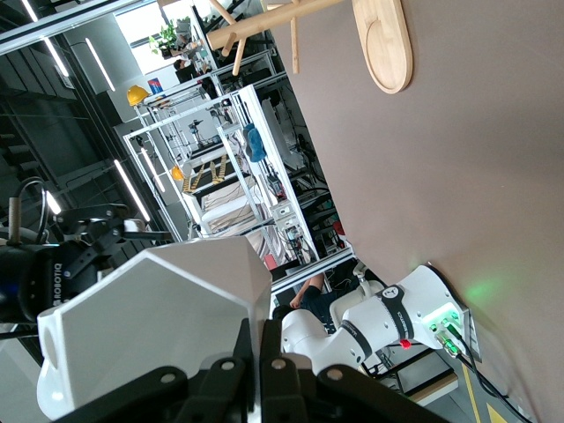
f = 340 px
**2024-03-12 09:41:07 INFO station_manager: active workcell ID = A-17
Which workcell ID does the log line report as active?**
A-17

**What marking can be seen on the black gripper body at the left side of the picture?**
White lettering reading ROBOTIQ

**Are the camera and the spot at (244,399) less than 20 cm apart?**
yes

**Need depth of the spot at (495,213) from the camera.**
Looks like 53.1 cm.

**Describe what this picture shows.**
A tilted view from a robot's gripper shows a brownish tabletop with wooden items at its edge, a white robot arm with green lights, and a workshop with metal frames and a seated person in the background.

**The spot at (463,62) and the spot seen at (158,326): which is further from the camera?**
The spot at (463,62), I'd say.

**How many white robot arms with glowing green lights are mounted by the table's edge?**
One

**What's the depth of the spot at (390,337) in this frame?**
About 79.2 cm from the camera.

